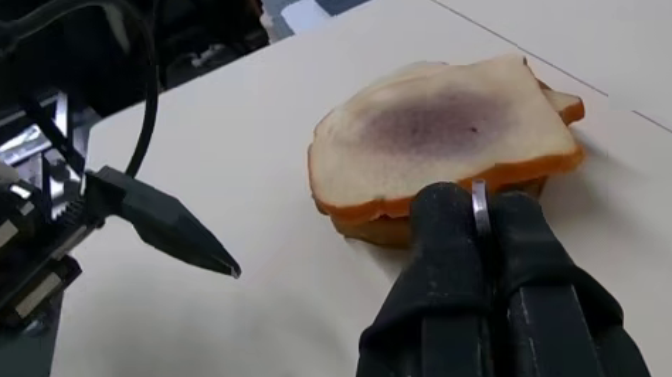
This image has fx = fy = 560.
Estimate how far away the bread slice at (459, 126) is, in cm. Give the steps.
True span ≈ 13.6 cm
Edges: (310, 168), (549, 102)
Span in pixels = √((549 − 310)² + (168 − 102)²) = 248 px
Distance from the camera = focal length × true span / span in pixels = 560 × 13.6 / 248 = 30.7 cm
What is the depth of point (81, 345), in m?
0.333
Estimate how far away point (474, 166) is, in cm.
27.3
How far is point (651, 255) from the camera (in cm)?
27.2
